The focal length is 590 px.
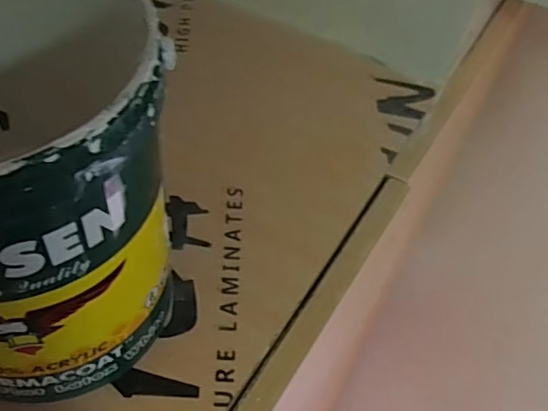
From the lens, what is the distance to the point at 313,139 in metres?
0.521

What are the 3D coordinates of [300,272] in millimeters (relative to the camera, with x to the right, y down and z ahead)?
(19, 49, 429)

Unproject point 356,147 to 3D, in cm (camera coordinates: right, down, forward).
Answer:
(7.1, -4.9, 52.1)

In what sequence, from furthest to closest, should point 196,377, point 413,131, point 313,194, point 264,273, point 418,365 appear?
point 418,365 > point 413,131 > point 313,194 > point 264,273 > point 196,377

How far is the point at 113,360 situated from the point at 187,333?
2.42 inches

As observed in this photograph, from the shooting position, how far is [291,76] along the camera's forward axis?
572 mm

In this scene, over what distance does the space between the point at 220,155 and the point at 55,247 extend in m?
0.268

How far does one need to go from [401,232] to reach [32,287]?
68.10 inches

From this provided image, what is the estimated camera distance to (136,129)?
0.241 meters

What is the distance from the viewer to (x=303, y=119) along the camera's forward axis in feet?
1.755

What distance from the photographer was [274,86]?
560 millimetres

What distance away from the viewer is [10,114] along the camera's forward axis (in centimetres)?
38.7

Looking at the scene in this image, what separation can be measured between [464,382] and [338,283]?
1623 millimetres

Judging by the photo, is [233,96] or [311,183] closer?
[311,183]

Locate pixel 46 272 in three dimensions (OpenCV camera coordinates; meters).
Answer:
(-0.101, 0.029, 0.252)

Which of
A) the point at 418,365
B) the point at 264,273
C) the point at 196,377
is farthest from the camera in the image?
the point at 418,365

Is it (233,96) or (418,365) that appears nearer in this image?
(233,96)

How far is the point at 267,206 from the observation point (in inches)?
18.35

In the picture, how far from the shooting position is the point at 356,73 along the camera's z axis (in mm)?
587

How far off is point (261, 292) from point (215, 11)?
0.348 m

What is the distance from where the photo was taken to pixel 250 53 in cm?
59.0

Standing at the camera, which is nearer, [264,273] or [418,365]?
[264,273]

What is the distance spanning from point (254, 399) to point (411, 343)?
171.5 cm
